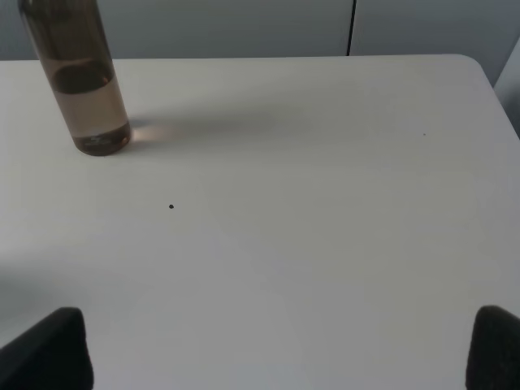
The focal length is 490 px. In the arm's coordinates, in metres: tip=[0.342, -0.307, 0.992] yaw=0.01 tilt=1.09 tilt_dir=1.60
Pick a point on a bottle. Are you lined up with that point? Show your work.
Bottle: pixel (82, 82)
Where the gripper would land if lowered straight down: below the picture
Offset right in the picture: about -0.170 m
Offset up in the picture: about 0.337 m
Picture right, in the arm's axes = (cos(yaw), sin(yaw)) = (cos(0.01), sin(0.01)) = (1.000, 0.010)
Picture up, in the arm's axes = (-sin(yaw), cos(yaw)) = (-0.010, 1.000)
Move = offset right * picture right + offset up * picture up = -0.170 * (1.000, 0.010) + 0.337 * (-0.010, 1.000) = (-0.173, 0.335) m
New position = tip + move = (0.342, -0.307) + (-0.173, 0.335) = (0.169, 0.028) m
Length of the move = sqrt((-0.173)^2 + 0.335^2) = 0.377 m
Lined up (within 0.02 m)? 0.377 >= 0.02, so no
